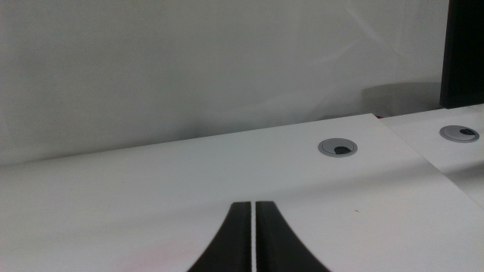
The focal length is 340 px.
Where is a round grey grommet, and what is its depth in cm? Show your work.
Position in the image: (336, 147)
Opposite edges: (318, 148), (357, 148)
Apparent size = 357 - 318 = 39 px
Physical size ≈ 5.7 cm
Distance from the camera = focal length * physical size / apparent size = 340 * 5.7 / 39 = 49.7 cm
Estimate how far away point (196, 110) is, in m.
0.592
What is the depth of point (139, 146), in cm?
58.1
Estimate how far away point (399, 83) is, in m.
0.666
